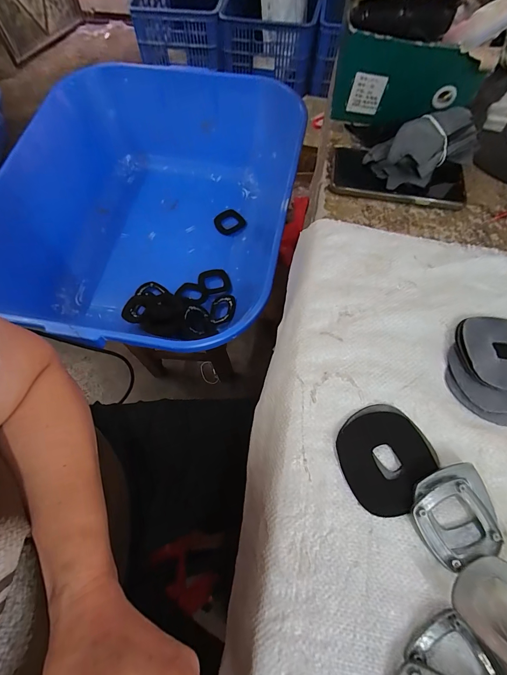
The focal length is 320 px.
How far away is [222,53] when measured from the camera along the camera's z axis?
1636 millimetres

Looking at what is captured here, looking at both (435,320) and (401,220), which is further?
(401,220)

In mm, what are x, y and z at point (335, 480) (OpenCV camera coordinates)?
(68, 122, 265)

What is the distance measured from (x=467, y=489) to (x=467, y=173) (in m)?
0.400

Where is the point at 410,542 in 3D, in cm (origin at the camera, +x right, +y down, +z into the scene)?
(12.4, 16.5, 25.0)

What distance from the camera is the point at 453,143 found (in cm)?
40.8

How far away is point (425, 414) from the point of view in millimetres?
293

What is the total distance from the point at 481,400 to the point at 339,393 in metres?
0.130

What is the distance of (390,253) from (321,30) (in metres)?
1.722

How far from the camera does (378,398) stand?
0.975 feet

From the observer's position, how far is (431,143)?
1.301 ft

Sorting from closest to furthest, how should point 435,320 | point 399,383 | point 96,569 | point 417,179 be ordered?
point 96,569 → point 399,383 → point 435,320 → point 417,179

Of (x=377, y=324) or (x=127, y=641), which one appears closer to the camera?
(x=127, y=641)

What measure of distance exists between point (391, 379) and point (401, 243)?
173 millimetres

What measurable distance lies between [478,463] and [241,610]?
0.771ft

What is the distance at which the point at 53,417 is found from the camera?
0.225 meters

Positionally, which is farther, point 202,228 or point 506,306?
point 202,228

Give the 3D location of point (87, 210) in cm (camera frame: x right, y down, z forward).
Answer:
(-38.1, -28.6, 71.6)

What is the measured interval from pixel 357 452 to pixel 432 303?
184 millimetres

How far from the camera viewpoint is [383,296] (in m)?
0.346

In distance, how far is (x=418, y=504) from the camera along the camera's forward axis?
0.823 ft

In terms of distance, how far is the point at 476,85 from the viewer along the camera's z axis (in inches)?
16.48

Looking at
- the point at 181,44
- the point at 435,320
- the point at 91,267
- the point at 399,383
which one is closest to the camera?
the point at 399,383
